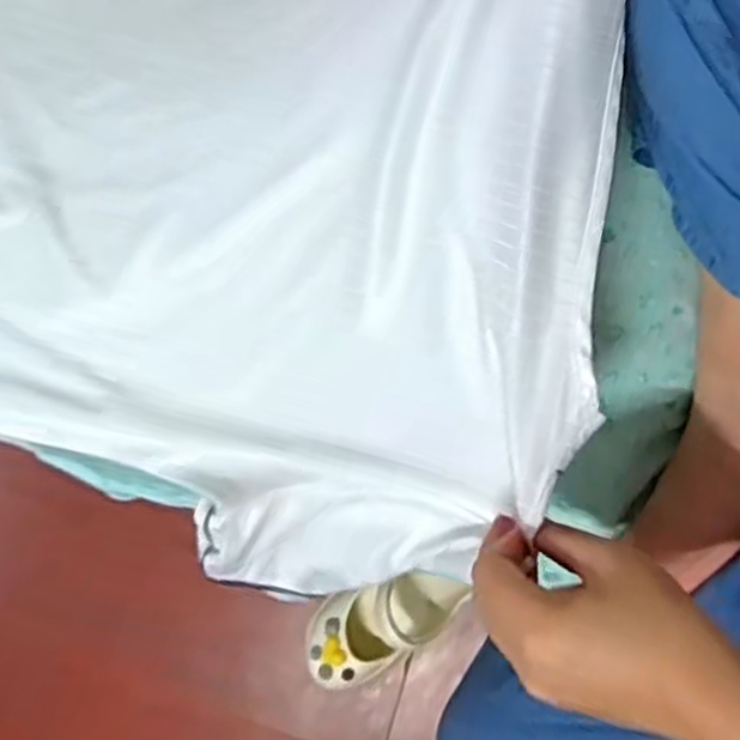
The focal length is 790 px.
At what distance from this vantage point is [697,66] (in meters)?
0.411

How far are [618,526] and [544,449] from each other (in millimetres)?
132

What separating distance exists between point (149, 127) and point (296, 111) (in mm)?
114

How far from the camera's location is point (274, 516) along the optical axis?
552 millimetres

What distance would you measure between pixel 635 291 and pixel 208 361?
10.97 inches

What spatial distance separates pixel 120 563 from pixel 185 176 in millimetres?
730

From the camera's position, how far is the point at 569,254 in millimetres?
427

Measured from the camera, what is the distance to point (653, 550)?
51.2 centimetres

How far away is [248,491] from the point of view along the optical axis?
0.557m

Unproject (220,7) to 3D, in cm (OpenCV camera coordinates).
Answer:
(-10.3, -24.9, 53.5)

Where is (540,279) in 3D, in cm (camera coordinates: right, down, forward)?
(9.4, -5.0, 42.8)

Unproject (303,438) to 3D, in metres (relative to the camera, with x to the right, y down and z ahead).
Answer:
(-0.034, 0.034, 0.537)

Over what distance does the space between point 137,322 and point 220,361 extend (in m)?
0.065

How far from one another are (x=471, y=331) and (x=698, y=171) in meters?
0.171

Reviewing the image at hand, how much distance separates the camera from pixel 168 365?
56.8cm

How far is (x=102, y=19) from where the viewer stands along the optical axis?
573 mm

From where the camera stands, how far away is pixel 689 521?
50.0 centimetres

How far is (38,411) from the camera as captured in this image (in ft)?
1.987
